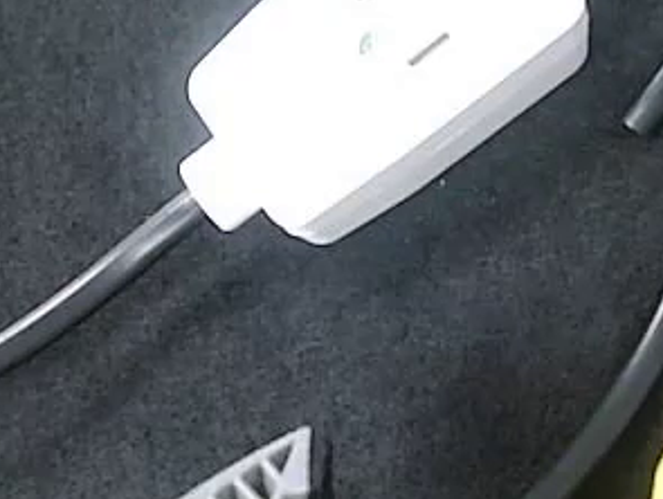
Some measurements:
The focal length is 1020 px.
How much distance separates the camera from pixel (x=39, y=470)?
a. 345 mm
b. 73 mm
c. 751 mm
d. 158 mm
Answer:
d. 158 mm
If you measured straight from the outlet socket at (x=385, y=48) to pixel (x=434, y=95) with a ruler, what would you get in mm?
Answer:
9 mm.
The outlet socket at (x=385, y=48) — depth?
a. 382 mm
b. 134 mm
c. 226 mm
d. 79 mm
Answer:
b. 134 mm
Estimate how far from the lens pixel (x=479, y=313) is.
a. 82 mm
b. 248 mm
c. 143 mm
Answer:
c. 143 mm
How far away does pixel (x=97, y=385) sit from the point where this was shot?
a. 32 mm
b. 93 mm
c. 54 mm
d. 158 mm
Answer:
d. 158 mm
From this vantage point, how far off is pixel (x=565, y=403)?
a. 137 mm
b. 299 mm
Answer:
a. 137 mm
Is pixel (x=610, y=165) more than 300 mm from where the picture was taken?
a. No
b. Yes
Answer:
a. No
